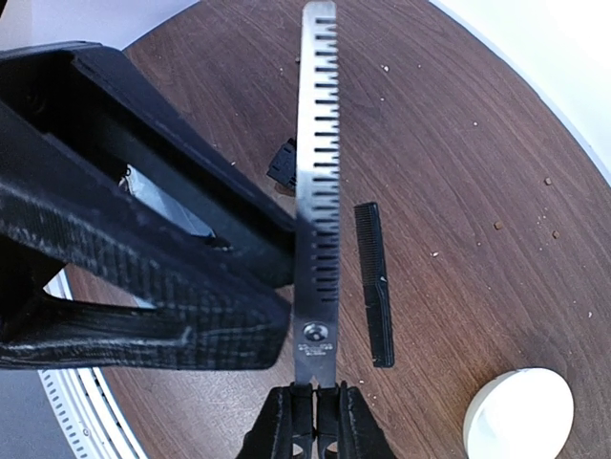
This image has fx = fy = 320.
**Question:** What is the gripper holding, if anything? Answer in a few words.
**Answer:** Metal thinning scissors

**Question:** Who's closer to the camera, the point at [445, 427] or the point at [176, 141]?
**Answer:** point at [176, 141]

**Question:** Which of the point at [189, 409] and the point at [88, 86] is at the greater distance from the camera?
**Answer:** point at [189, 409]

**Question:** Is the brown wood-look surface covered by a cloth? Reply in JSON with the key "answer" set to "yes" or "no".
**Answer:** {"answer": "no"}

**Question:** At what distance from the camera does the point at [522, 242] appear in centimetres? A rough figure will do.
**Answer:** 32

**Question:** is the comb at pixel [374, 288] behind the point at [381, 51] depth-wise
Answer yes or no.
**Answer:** no

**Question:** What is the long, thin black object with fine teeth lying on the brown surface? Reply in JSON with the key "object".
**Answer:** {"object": "comb"}

